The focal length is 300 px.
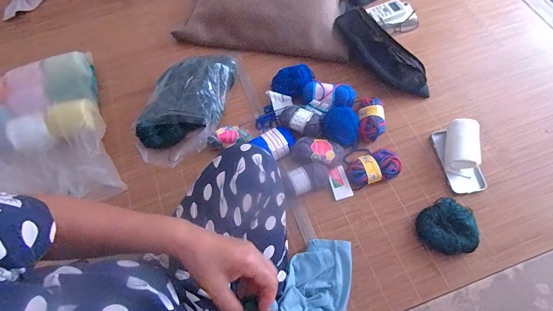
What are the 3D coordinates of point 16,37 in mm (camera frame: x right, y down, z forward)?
(-778, -354, 900)

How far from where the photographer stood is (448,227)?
0.58 meters

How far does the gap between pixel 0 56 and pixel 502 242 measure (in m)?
1.33

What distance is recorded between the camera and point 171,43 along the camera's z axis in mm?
861

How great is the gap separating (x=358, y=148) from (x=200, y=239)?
0.44 meters

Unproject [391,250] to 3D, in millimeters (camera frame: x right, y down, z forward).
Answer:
(227, 189, 596)

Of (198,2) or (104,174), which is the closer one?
(104,174)

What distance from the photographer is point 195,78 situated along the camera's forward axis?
0.69 m

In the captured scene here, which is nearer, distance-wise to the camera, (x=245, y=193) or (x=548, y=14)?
(x=245, y=193)

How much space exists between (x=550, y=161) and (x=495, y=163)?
0.12 meters

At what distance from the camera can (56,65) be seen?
74.1cm

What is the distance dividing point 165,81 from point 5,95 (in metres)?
0.38

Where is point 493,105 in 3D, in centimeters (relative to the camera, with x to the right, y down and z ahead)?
(52.6, -12.1, 72.9)

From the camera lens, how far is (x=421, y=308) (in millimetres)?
555

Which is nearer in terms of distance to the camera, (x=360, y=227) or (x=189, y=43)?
(x=360, y=227)

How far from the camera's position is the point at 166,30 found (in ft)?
2.86

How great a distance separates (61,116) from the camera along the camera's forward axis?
2.182 feet

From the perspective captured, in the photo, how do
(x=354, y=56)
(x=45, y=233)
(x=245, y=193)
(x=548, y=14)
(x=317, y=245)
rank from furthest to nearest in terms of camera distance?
(x=548, y=14), (x=354, y=56), (x=317, y=245), (x=245, y=193), (x=45, y=233)

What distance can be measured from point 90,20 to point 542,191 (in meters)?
1.26

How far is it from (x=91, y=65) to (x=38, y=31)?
0.29 metres

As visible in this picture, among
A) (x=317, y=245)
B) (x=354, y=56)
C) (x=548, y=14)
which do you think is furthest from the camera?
(x=548, y=14)

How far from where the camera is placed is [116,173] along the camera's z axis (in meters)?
0.67

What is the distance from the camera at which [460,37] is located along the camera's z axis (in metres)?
0.83
